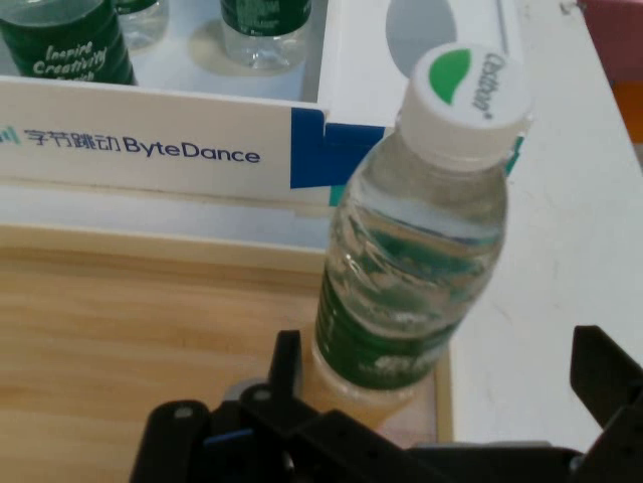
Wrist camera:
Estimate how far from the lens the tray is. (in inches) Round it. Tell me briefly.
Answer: Around 12 inches.
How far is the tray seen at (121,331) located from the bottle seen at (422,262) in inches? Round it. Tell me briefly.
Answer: It's about 7 inches.
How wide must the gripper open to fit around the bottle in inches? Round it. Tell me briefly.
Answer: About 2 inches across.
